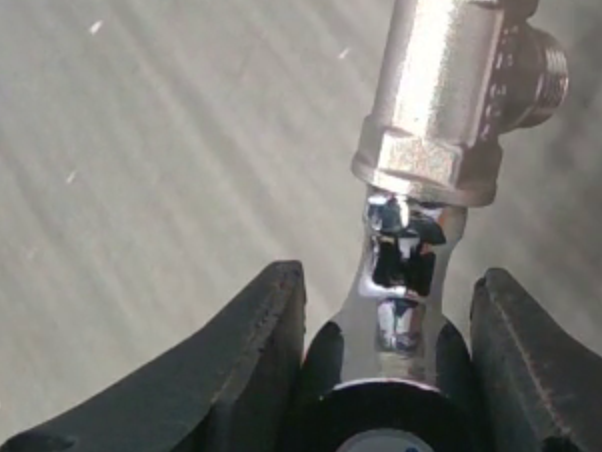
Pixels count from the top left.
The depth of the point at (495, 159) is 13 cm.
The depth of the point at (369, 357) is 12 cm.
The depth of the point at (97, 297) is 27 cm.
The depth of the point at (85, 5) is 26 cm.
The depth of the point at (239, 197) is 23 cm.
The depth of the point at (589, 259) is 18 cm.
